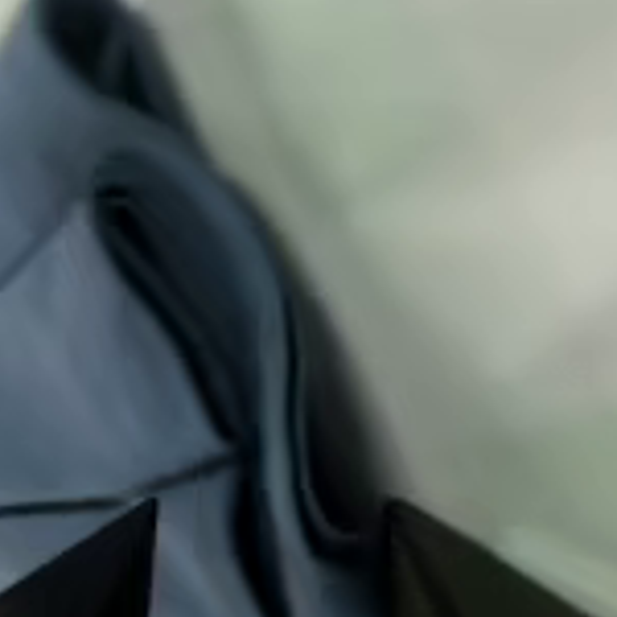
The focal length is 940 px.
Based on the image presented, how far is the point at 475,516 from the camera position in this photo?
169 mm

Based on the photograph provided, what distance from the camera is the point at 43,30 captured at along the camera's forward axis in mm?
191

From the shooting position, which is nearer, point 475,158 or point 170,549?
point 475,158

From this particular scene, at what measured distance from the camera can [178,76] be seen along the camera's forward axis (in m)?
0.183

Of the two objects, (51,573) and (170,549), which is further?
(170,549)

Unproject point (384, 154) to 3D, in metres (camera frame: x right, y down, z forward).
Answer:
(0.012, -0.025, 0.154)

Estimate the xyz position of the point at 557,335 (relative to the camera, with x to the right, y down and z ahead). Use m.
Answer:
(0.037, 0.004, 0.143)

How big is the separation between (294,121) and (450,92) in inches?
1.30

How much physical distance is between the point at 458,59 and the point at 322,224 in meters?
0.042

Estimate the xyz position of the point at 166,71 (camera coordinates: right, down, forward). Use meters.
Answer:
(-0.028, -0.046, 0.185)

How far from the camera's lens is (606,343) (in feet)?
0.453

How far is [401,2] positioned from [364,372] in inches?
2.61

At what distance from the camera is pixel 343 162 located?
16.1 cm

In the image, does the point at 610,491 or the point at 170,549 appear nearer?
the point at 610,491

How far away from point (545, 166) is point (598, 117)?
0.035 feet

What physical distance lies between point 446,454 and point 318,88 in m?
0.067

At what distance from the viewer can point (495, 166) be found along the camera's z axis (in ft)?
0.461

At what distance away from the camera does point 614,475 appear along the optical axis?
0.145 metres

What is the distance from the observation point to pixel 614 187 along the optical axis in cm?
12.9

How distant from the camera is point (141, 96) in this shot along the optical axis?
19.0 centimetres
